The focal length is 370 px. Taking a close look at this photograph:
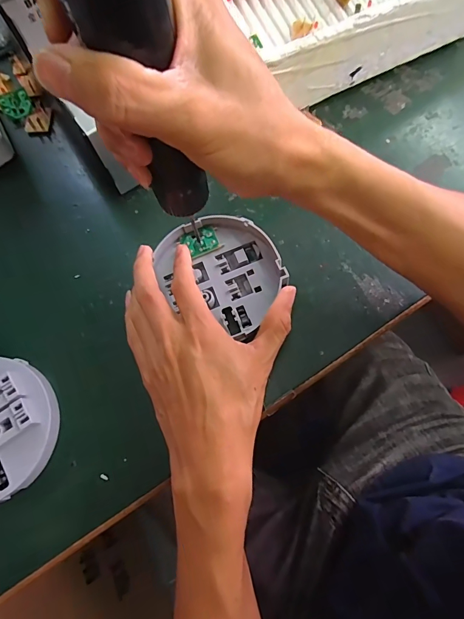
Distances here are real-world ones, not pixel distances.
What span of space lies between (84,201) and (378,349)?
415 millimetres

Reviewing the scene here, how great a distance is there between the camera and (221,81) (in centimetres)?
14.8

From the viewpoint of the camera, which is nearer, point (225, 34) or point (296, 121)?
point (225, 34)

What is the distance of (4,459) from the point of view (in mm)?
261

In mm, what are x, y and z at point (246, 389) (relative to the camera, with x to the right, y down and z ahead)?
(9, 53, 245)

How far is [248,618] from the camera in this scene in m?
0.235

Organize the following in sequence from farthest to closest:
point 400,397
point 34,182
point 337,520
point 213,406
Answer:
1. point 400,397
2. point 337,520
3. point 34,182
4. point 213,406

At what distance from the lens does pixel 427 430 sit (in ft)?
1.488

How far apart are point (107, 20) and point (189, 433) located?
21.1 cm

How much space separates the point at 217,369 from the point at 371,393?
1.047ft

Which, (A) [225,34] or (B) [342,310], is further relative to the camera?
(B) [342,310]

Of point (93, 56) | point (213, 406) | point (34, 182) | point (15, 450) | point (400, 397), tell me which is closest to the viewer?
point (93, 56)

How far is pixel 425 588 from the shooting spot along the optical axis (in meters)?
0.285

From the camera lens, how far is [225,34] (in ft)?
0.488

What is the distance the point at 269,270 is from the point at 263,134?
0.142 metres

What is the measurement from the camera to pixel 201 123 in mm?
146

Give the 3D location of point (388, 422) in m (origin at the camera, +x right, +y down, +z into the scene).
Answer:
(0.197, 0.141, 0.464)

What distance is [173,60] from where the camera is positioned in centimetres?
14.2

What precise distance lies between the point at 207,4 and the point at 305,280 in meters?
0.206

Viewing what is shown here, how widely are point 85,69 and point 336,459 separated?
45.8 centimetres

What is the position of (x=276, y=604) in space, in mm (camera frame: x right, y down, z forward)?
(46, 310, 390)

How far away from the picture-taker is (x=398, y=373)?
19.59 inches

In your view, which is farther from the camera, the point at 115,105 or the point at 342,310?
the point at 342,310
